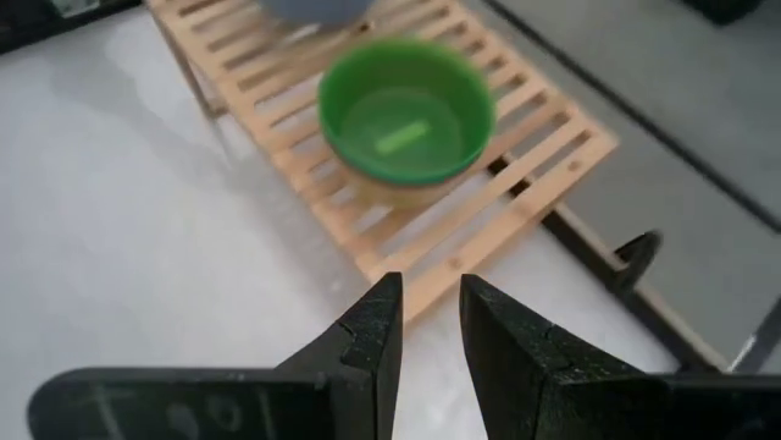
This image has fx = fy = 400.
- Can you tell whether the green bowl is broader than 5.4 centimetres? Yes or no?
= yes
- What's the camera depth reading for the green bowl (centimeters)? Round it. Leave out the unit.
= 31
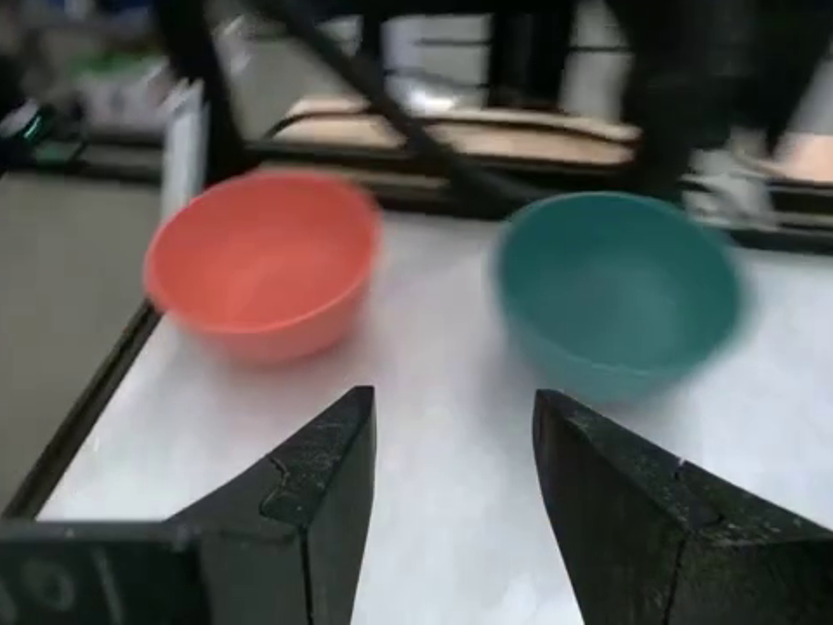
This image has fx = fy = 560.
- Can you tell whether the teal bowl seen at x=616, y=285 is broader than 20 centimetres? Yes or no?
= no
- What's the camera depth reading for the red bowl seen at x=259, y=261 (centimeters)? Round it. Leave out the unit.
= 43
